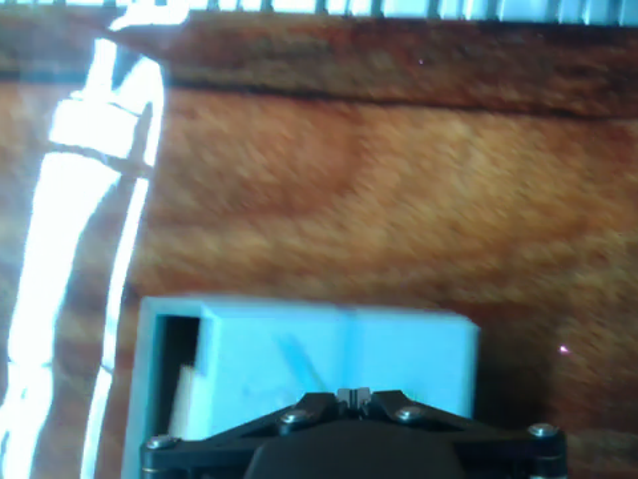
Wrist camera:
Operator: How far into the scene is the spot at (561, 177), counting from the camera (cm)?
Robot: roughly 39.2 cm
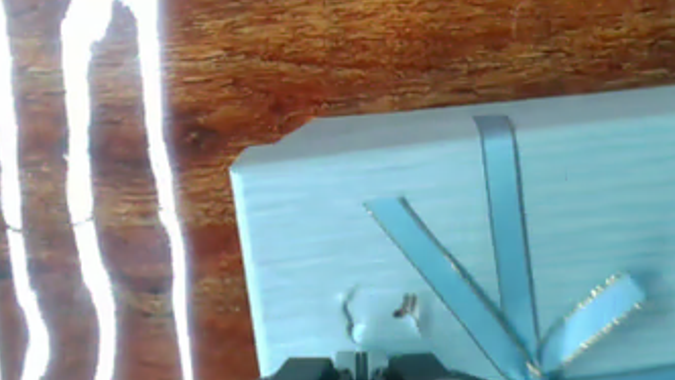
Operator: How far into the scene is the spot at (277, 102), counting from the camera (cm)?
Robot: roughly 36.0 cm
